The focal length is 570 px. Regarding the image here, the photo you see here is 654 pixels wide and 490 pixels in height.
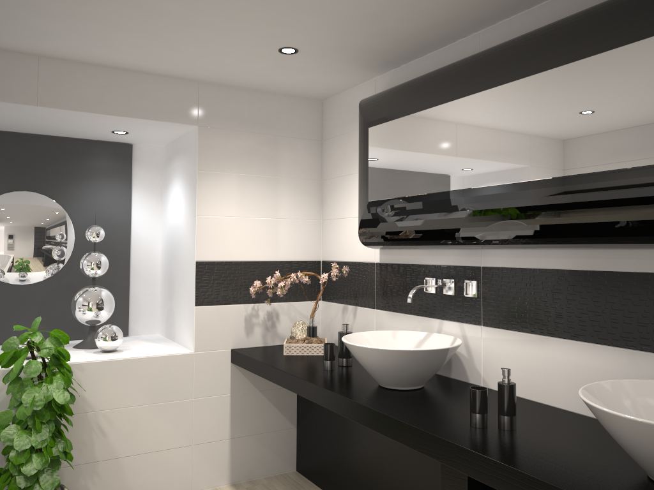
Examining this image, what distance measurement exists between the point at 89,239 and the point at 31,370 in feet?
3.70

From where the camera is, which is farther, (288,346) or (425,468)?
(288,346)

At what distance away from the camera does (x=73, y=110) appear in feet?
10.4

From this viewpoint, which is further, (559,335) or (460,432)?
(559,335)

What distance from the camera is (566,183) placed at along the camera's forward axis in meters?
1.98

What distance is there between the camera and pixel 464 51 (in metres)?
2.79

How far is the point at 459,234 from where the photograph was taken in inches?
98.8

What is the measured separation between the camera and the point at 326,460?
346 centimetres

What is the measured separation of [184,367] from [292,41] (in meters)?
2.00

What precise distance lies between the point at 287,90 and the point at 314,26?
109 cm

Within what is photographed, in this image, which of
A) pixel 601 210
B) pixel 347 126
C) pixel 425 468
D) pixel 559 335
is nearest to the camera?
pixel 601 210

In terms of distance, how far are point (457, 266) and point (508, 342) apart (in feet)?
1.50

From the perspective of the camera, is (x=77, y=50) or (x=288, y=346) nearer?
(x=77, y=50)

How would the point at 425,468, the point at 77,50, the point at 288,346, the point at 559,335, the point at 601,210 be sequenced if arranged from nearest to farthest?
the point at 601,210 → the point at 559,335 → the point at 425,468 → the point at 77,50 → the point at 288,346

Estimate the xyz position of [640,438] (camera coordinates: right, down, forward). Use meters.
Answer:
(0.79, 0.54, 1.43)

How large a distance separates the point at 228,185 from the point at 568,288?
2.15m

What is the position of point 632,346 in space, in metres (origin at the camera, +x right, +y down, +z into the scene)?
(1.09, 0.43, 2.02)

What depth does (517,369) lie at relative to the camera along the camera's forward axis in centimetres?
246

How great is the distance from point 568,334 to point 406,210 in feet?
3.00

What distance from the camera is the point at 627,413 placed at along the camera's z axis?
5.70 feet

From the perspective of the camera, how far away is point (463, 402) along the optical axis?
235cm

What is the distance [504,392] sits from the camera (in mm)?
1992

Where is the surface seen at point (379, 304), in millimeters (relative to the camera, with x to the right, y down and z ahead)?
(311, 458, 3339)
